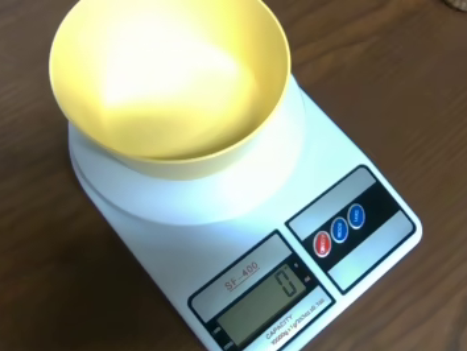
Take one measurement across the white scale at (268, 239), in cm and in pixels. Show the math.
Actual span ≈ 15.1 cm
Edge pixels: (147, 271), (329, 118)
Span in pixels = sqrt((329 - 147)^2 + (271 - 118)^2) = 238 px
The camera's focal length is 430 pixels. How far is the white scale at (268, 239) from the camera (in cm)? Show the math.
Depth = focal length * actual span / span in pixels = 430 * 15.1 / 238 = 27.3 cm
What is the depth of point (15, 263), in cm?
25.6
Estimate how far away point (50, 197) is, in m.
0.272
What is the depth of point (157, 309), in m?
0.256
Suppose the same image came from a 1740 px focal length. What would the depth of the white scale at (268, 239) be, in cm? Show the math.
Depth = focal length * actual span / span in pixels = 1740 * 15.1 / 238 = 110.4 cm
